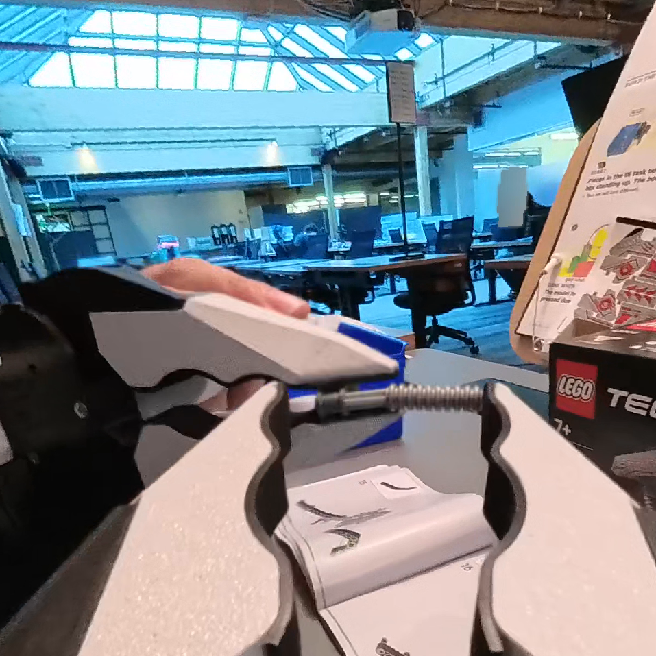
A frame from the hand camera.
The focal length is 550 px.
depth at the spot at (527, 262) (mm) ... 2253
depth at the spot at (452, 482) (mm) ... 450
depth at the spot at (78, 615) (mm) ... 70
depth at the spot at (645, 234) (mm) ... 418
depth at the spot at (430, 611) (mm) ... 283
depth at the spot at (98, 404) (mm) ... 204
